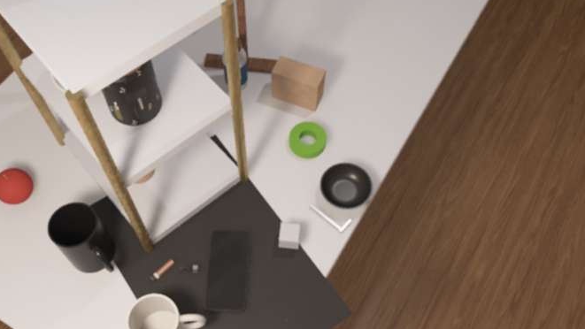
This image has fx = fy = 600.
Please identify which of the box at (297, 83) and the surface at (353, 243) is nearest the camera.
box at (297, 83)
What depth would a depth sensor at the camera report for the surface at (169, 160), in inches? Just the number.
42.4
Say whether the mug at (158, 324) is located less than 27 in from the camera that shot this.
No
Where along the depth axis is the bowl at (346, 186), counting from the camera, in inches? Just the number.
42.4
Please determine how far apart the box at (297, 83) and the bowl at (346, 186) are. Give it in inches. Just the number.
8.2
Estimate the distance between the camera and the surface at (175, 224). Give it in inches. Just the number.
40.2
